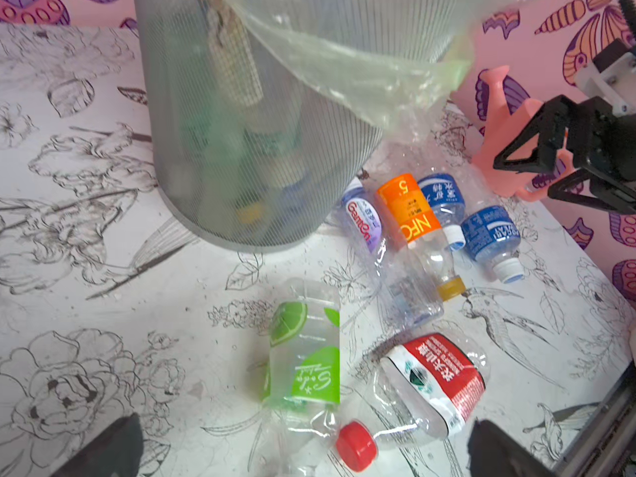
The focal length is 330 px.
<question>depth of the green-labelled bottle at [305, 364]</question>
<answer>About 262 mm from the camera.</answer>
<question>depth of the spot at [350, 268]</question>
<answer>About 402 mm from the camera.</answer>
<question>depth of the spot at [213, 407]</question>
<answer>About 272 mm from the camera.</answer>
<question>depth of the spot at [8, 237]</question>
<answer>About 283 mm from the camera.</answer>
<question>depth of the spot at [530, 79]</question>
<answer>About 660 mm from the camera.</answer>
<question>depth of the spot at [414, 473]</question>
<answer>About 304 mm from the camera.</answer>
